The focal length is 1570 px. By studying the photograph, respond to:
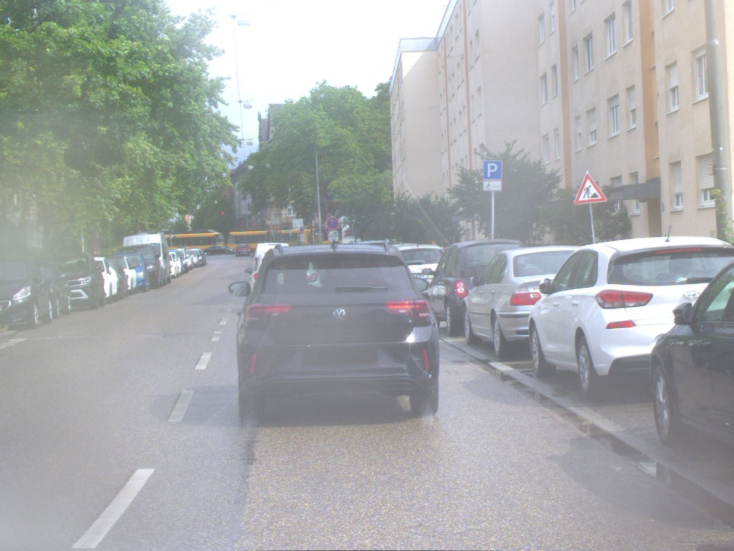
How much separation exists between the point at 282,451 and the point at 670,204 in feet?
123

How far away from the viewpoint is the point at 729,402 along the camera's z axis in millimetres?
8016

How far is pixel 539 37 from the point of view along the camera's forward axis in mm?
75018

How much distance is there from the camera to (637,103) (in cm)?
5195

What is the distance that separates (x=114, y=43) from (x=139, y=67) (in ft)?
3.11

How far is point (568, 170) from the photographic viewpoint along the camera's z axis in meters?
61.3

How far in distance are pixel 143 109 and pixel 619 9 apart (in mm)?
18861

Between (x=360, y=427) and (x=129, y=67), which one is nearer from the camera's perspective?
(x=360, y=427)

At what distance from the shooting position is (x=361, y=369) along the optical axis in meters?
12.8

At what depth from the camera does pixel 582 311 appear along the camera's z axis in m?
15.2

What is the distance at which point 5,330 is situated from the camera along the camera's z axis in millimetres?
29121

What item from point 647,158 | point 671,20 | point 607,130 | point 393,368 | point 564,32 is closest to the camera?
point 393,368

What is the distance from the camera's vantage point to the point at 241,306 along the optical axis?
1288 cm

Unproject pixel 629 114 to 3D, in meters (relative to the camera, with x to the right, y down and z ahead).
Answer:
(9.19, -5.59, 55.10)

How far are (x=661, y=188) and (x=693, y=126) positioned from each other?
3.24 metres

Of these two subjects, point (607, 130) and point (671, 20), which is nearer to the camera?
point (671, 20)

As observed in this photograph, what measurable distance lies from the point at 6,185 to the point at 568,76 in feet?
84.3

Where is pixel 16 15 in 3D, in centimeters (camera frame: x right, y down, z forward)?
(-1040, -765, 4658)

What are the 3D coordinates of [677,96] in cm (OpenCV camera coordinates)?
(897, -513, 4543)

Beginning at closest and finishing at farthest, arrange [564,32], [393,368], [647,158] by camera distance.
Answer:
[393,368], [647,158], [564,32]

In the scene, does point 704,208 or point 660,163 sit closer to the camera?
point 704,208

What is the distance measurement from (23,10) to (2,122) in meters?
3.76

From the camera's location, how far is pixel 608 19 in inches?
2263
